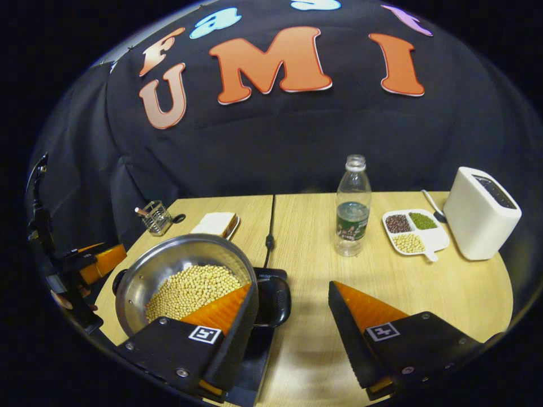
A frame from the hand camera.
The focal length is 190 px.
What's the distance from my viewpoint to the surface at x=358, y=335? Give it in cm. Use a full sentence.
The surface at x=358, y=335 has a depth from the camera of 5.8cm.
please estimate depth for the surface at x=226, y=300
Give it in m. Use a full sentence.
Looking through the camera, the surface at x=226, y=300 is about 0.106m away.
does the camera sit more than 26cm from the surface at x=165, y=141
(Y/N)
Y
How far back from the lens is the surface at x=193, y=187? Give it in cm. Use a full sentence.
The range from the camera to the surface at x=193, y=187 is 68.9cm.
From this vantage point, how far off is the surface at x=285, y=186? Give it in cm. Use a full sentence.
The surface at x=285, y=186 lies at roughly 59.9cm from the camera.
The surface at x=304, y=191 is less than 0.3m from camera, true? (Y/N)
N
